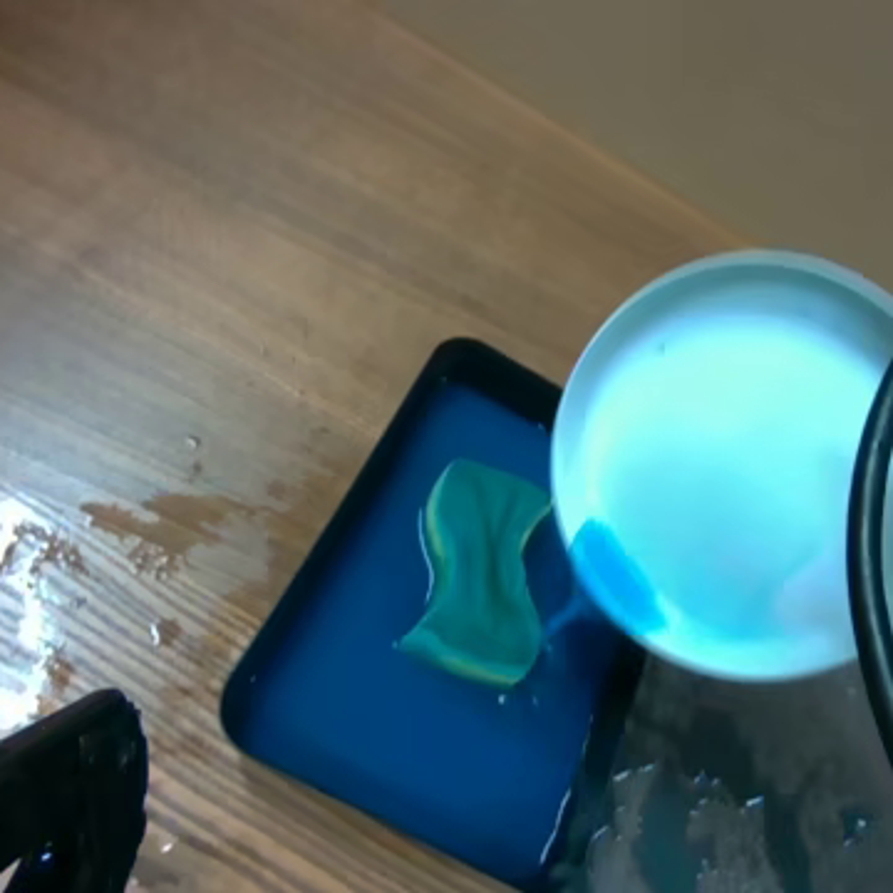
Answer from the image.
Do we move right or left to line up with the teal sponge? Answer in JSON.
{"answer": "left"}
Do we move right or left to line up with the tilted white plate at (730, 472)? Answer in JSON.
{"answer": "right"}
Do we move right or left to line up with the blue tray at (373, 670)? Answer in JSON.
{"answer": "left"}
